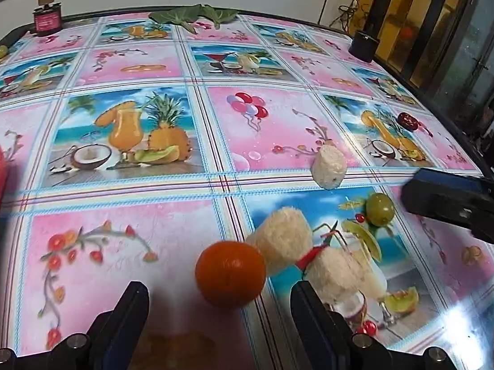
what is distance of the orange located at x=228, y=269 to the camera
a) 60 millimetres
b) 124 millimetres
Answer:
b
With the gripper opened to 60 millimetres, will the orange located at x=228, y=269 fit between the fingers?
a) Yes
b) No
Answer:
a
